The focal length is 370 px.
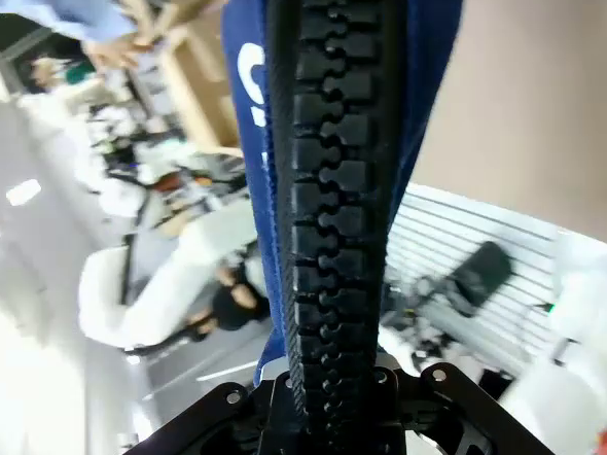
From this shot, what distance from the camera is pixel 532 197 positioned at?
0.269 metres

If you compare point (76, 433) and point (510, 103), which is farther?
point (76, 433)

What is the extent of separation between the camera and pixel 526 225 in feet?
1.512

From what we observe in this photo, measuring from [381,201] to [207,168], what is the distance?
264.8 cm

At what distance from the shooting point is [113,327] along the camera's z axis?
850mm

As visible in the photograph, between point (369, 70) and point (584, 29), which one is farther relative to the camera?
point (584, 29)

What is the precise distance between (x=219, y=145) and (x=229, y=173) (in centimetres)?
214.4

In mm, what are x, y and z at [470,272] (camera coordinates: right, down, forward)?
(256, 67, 532)

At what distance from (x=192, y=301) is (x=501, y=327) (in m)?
0.713

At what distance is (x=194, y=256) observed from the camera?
847 mm

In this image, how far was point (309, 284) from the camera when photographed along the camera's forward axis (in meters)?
0.070

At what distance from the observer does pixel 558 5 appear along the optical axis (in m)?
0.160

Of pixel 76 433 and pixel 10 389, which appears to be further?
pixel 76 433

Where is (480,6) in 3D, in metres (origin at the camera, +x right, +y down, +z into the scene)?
(0.124, -0.156, 0.210)

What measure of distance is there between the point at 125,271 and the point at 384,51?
107.1cm

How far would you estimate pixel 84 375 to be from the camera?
2766 millimetres

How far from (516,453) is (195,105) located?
2.467ft

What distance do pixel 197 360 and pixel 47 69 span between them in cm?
418.9

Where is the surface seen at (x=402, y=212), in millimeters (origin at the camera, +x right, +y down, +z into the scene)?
(202, -31, 742)

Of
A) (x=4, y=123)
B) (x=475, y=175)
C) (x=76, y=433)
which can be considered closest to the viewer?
(x=475, y=175)

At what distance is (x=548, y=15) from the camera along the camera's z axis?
0.171 m

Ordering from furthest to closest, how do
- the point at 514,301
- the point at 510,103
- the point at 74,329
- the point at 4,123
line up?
the point at 4,123, the point at 74,329, the point at 514,301, the point at 510,103

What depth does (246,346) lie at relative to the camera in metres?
4.553
